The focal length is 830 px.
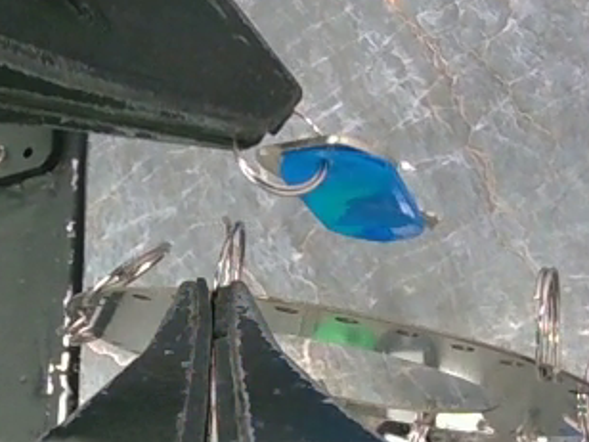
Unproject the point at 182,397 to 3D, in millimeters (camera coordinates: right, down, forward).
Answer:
(-13, 20, 92)

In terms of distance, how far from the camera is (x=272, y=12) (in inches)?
15.91

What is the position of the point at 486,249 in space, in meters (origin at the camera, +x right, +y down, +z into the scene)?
(0.072, 0.011, 0.321)

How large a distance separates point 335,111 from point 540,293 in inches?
4.74

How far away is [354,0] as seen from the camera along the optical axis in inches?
15.26

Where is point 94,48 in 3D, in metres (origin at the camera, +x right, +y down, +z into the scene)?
(-0.031, -0.027, 0.125)

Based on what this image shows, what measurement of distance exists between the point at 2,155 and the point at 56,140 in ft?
0.11

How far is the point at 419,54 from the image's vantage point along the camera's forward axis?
363 mm

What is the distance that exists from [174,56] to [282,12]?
0.917 feet

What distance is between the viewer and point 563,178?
0.32 meters

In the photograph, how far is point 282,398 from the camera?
0.09 meters

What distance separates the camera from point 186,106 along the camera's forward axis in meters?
0.13

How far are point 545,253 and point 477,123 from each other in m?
0.06

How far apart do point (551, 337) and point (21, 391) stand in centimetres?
23.5

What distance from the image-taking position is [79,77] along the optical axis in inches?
4.78

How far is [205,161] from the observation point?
15.24 inches

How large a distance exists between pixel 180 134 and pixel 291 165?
2.2cm

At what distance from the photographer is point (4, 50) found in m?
0.11
